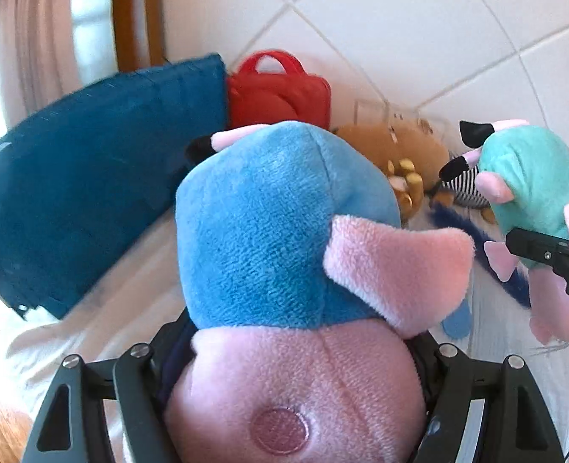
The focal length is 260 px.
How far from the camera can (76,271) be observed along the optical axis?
30.0 cm

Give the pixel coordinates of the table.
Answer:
[516,349]

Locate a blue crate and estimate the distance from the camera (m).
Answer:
[93, 179], 0.286 m

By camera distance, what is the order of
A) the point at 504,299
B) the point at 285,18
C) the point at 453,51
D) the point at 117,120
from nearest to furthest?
the point at 117,120 → the point at 504,299 → the point at 453,51 → the point at 285,18

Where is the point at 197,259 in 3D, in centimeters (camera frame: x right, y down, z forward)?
(-2.8, 0.9, 8.0)

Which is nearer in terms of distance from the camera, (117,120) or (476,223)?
(117,120)

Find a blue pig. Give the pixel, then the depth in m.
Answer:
[274, 221], 0.072 m

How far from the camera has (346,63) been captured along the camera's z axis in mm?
550

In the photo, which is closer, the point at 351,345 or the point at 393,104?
the point at 351,345

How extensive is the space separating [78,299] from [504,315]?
75.2 cm

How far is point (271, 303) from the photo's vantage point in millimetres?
70

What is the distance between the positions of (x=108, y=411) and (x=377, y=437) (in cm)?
37.0

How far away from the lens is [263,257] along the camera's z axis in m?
0.071

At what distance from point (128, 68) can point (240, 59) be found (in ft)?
1.278

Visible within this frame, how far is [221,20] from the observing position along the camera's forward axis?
55.5 cm

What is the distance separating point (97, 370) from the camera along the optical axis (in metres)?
0.064

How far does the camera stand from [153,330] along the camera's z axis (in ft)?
1.086

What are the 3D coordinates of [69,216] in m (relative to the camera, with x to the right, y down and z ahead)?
(-0.292, -0.019, 0.262)

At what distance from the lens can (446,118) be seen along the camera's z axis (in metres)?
0.534

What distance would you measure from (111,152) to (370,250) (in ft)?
1.241

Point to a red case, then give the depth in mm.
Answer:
[279, 95], 527 mm
